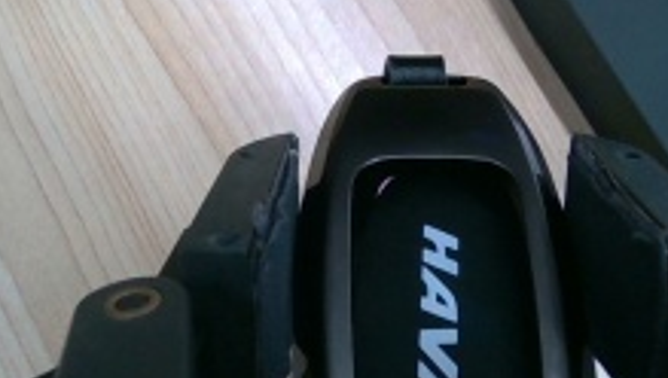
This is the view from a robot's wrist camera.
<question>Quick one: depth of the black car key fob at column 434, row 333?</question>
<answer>3.3 inches</answer>
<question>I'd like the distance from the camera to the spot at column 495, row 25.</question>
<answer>8.4 inches</answer>
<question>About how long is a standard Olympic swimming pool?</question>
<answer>A standard Olympic swimming pool is 50 metres long.</answer>
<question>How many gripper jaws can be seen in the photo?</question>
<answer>Two gripper jaws can be seen.</answer>
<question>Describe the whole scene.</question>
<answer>A dark, rounded object with a small strap loop at its top end sits between two black gripper jaws, and pale letters starting with "HAV" run along its glossy black panel. Beneath it is a light surface with a wood grain, and a dark area fills the top right corner.</answer>
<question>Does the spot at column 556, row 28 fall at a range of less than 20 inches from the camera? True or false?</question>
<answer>True</answer>
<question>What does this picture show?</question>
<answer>It shows a dark, rounded object that looks like a car key fob, with pale lettering on it, between two black gripper jaws above a light wood-grain surface.</answer>
